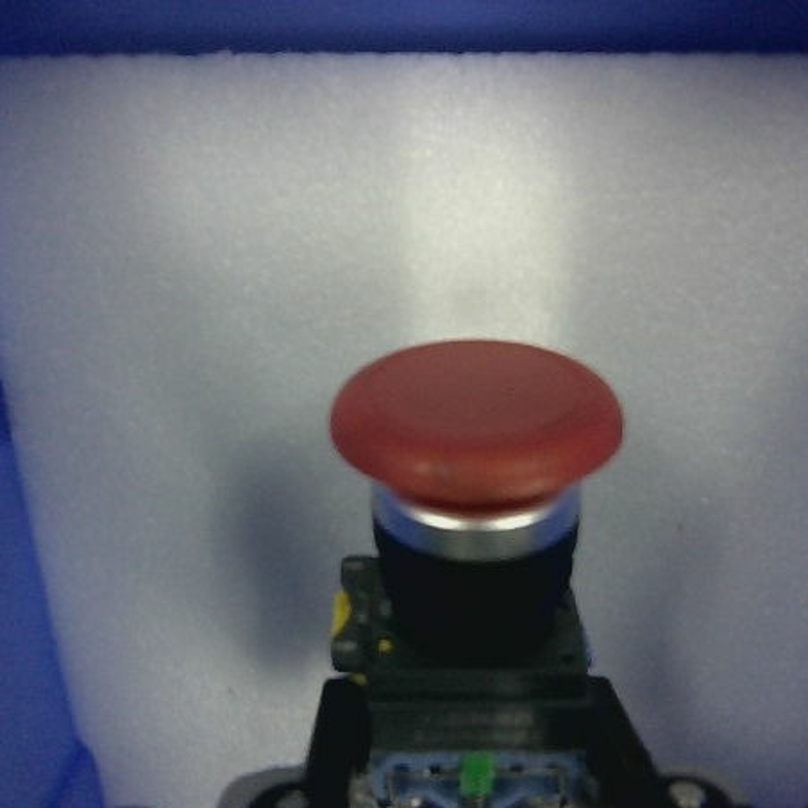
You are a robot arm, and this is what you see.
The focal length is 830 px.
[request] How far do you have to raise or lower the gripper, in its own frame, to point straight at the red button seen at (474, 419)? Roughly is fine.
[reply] Up 6 centimetres
